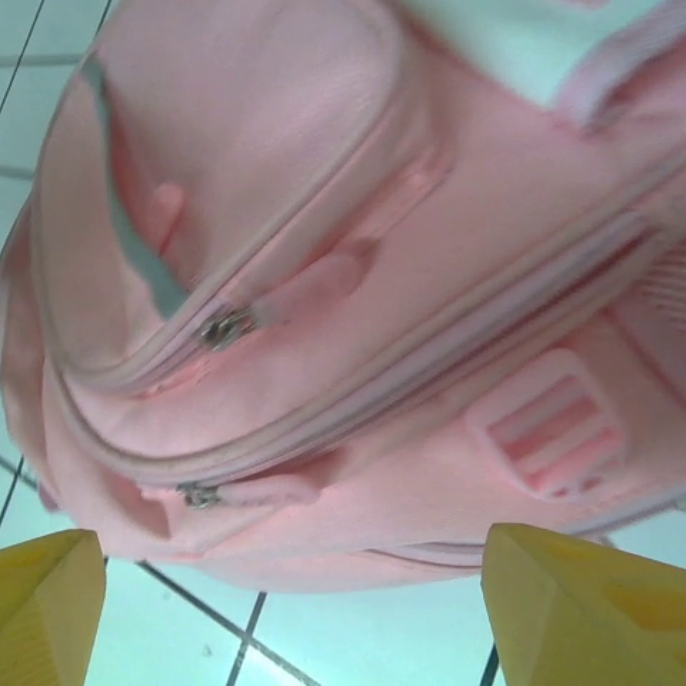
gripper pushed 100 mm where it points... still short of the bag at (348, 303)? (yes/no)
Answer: no
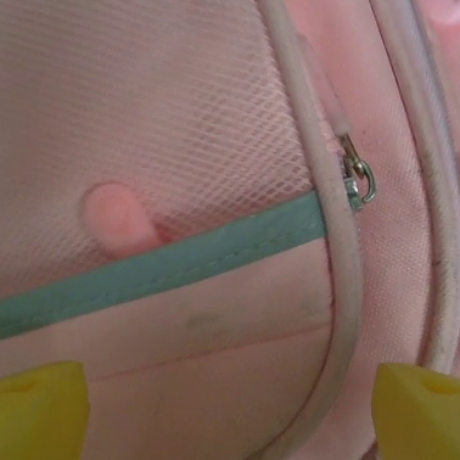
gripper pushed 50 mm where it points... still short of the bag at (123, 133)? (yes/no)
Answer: no
